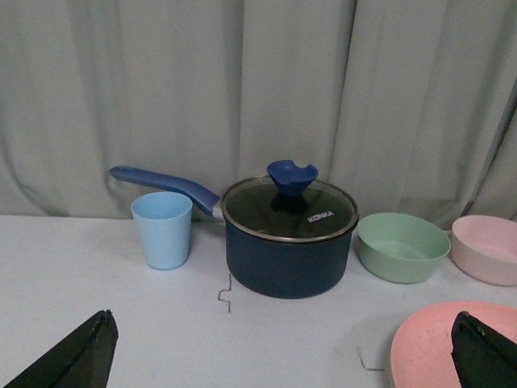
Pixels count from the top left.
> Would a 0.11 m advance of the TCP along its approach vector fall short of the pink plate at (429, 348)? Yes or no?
yes
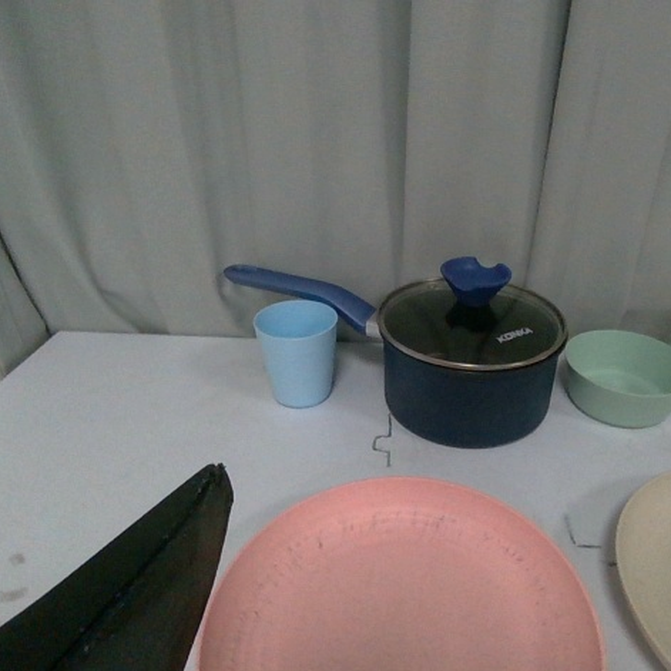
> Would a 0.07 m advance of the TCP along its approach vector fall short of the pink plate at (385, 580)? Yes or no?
yes
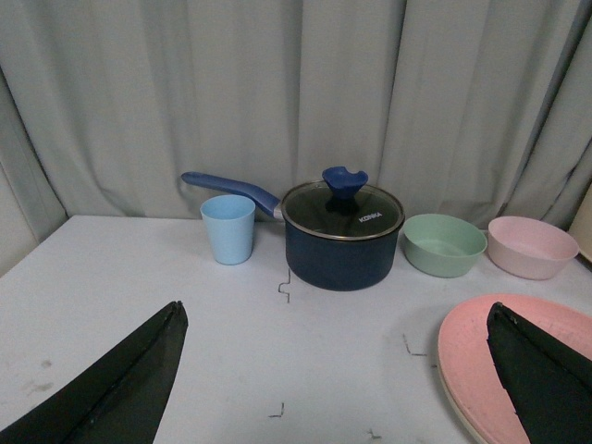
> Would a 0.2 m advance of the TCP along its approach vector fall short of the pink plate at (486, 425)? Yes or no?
no
